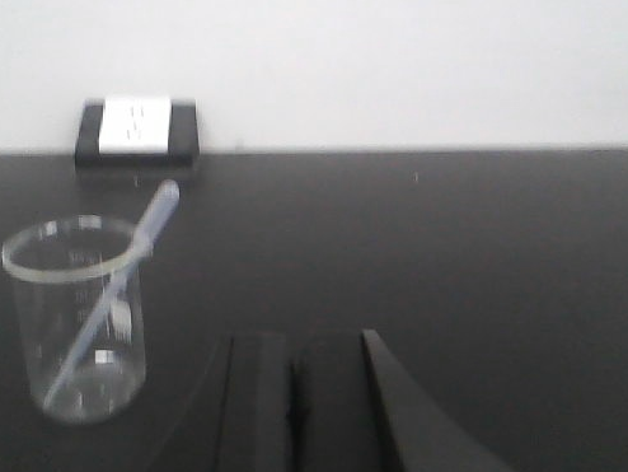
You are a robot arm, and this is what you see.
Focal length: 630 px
<question>Judging from the image, how far is point (510, 0) from point (10, 202)?
[A] 67.1cm
[B] 35.6cm
[C] 18.9cm
[D] 126.5cm</question>
<answer>A</answer>
<question>Not the pixel distance, the real one: how far is point (262, 132) from point (402, 461)?
[A] 119.6cm
[B] 82.4cm
[C] 173.7cm</question>
<answer>B</answer>
<question>From the camera's point of view, which is nearer: point (159, 458) or point (10, 202)?
[A] point (10, 202)
[B] point (159, 458)</question>
<answer>B</answer>
<question>Checking: how far is point (402, 461) from my camera right now?
[A] 21.9cm
[B] 13.0cm
[C] 7.8cm</question>
<answer>C</answer>
<question>Point (382, 453) or point (510, 0): which one is farther away from the camera?
[A] point (382, 453)
[B] point (510, 0)</question>
<answer>B</answer>
<question>Checking: how far is point (262, 132) from my camera right now?
[A] 87.9cm
[B] 123.1cm</question>
<answer>A</answer>
